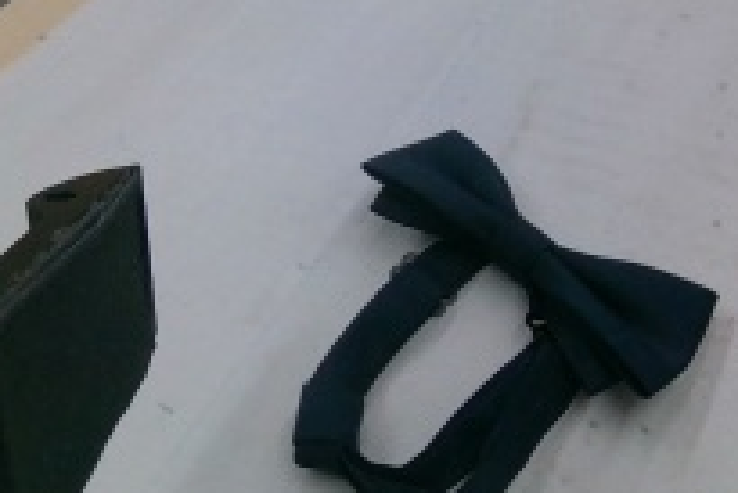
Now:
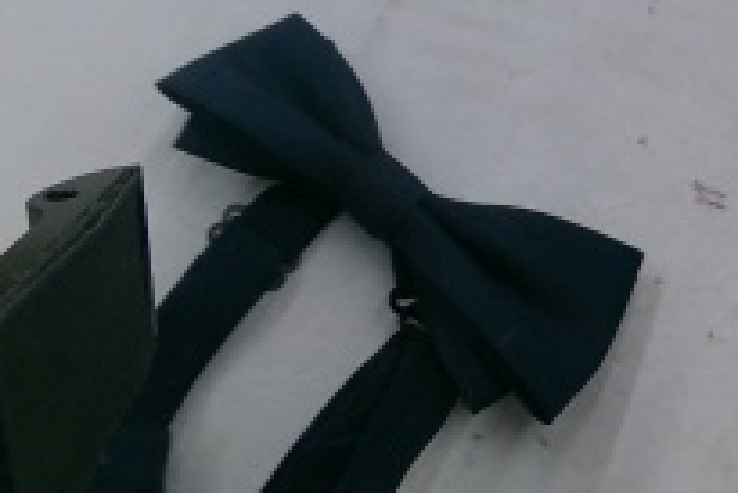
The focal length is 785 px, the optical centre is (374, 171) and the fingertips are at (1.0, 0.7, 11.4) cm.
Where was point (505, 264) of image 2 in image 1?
[614, 295]
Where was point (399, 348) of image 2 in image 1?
[534, 350]
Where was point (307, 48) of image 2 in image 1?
[462, 150]
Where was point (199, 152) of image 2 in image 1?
[386, 214]
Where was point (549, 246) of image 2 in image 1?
[645, 284]
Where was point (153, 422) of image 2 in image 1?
[354, 392]
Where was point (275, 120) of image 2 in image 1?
[442, 190]
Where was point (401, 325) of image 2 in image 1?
[534, 337]
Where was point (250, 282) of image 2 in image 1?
[419, 308]
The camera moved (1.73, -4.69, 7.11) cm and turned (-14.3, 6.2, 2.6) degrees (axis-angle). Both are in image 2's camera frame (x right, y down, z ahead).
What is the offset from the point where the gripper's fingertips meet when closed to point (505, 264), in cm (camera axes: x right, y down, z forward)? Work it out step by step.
In image 1: (614, 295)
Lens distortion: small
With the camera's turn undone = (614, 295) rotated by (14.3, -6.2, -2.6) degrees = (523, 88)
Parallax in y = 88 - 264 = -176 px
Pixels from centre = 88 - 171 = -83 px
Depth = (focal length * move down - pixels from centre * move ahead) / parallax = (785 * (-4.69) - (-83) * 7.11) / (-176) = (-3681.65 - (-590.13)) / (-176) = -3091.52 / (-176) = 17.6 cm
Right of the camera = (x - centre x) * depth / focal length = (505 - 374) * 17.6 / 785 = 2.9 cm
Down from the camera = (y - centre y) * depth / focal length = (264 - 171) * 17.6 / 785 = 2.1 cm
From the fingertips = (right, down, depth) - fingertips = (2.9, 2.1, 17.6) - (1.0, 0.7, 11.4) = (1.9, 1.4, 6.2) cm
Between the fingers? no
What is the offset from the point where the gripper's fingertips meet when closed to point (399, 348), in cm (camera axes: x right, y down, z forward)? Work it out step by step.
In image 1: (534, 350)
Lens distortion: small
With the camera's turn undone = (534, 350) rotated by (14.3, -6.2, -2.6) degrees = (447, 145)
Parallax in y = 145 - 348 = -203 px
Pixels from centre = 145 - 171 = -26 px
Depth = (focal length * move down - pixels from centre * move ahead) / parallax = (785 * (-4.69) - (-26) * 7.11) / (-203) = (-3681.65 - (-184.86)) / (-203) = -3496.79 / (-203) = 17.2 cm
Right of the camera = (x - centre x) * depth / focal length = (399 - 374) * 17.2 / 785 = 0.5 cm
Down from the camera = (y - centre y) * depth / focal length = (348 - 171) * 17.2 / 785 = 3.9 cm
From the fingertips = (right, down, depth) - fingertips = (0.5, 3.9, 17.2) - (1.0, 0.7, 11.4) = (-0.5, 3.2, 5.8) cm
Between the fingers? no
